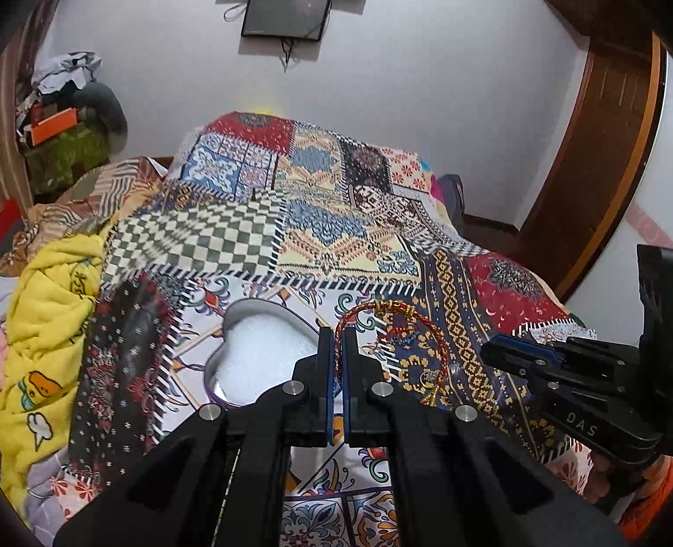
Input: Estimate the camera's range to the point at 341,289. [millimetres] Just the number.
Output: 281
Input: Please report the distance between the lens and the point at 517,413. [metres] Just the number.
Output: 0.196
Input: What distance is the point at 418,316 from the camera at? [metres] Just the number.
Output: 0.288
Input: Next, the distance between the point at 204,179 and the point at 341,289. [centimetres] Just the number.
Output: 37.9
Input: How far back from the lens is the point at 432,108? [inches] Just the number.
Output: 49.7
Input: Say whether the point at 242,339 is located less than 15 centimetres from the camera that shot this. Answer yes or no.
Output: No.
